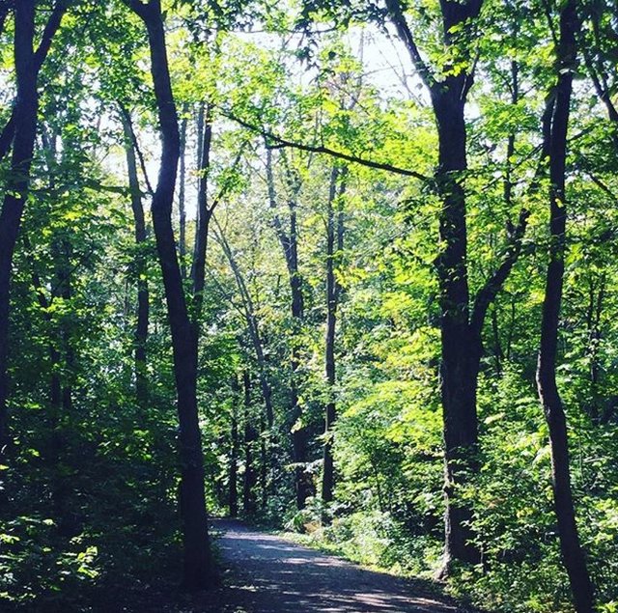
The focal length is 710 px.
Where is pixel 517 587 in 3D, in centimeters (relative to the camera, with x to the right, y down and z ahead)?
(298, 402, 1010)

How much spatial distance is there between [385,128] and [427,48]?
5.98 feet

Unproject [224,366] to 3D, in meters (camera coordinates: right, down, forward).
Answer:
(-2.21, 1.56, 18.44)

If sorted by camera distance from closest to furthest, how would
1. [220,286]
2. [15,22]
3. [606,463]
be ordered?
1. [15,22]
2. [606,463]
3. [220,286]

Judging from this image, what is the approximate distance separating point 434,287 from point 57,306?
6932mm

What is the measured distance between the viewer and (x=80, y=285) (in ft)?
41.0

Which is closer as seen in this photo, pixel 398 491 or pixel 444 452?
pixel 444 452

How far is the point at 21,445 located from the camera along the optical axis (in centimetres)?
1005

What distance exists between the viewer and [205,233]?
18125mm

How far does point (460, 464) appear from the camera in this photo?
12.5 meters

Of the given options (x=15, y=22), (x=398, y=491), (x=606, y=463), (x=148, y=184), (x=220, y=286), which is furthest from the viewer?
(x=220, y=286)

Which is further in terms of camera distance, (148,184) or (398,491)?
(398,491)

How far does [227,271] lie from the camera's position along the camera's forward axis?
40031 mm

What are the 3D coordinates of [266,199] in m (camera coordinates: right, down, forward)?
(-1.84, -4.70, 30.98)

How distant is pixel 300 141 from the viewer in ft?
47.6

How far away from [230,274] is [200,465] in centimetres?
2868

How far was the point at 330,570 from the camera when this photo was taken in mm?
14891

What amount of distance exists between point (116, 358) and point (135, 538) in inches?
232

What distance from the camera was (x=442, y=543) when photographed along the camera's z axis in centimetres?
1520

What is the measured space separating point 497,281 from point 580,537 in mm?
4453

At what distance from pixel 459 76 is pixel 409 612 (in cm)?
917

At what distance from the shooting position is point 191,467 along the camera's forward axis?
1162 cm

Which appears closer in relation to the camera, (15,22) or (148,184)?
(15,22)
